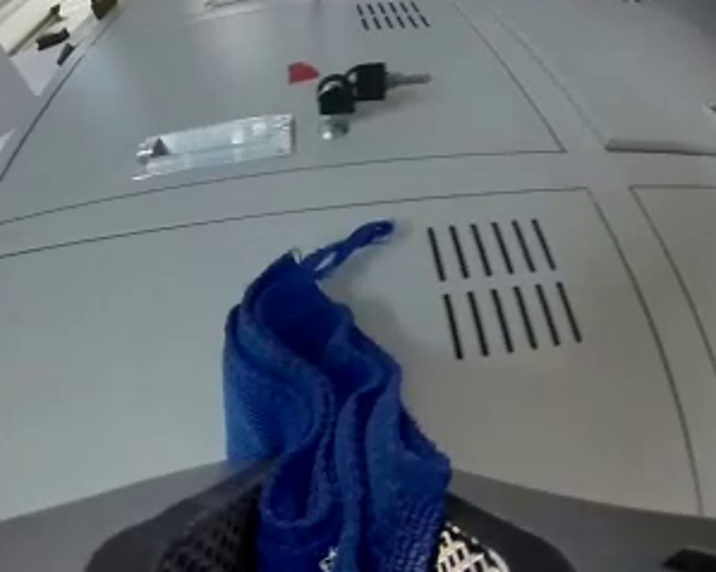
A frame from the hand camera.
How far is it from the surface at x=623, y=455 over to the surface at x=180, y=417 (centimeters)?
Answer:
17.7 cm
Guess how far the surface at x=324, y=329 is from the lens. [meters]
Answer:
0.131 m
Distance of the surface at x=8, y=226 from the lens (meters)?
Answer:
0.185 m
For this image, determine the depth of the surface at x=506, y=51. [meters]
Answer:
0.264 m
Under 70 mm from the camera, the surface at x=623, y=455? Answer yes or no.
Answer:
no
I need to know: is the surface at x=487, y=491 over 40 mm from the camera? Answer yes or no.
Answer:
yes
